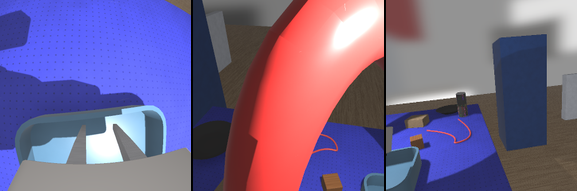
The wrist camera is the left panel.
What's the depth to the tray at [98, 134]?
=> 17.9 centimeters
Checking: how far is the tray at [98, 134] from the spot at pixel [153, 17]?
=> 28.9 centimeters
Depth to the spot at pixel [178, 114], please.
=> 21.9 centimeters
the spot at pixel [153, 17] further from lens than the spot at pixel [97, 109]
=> yep
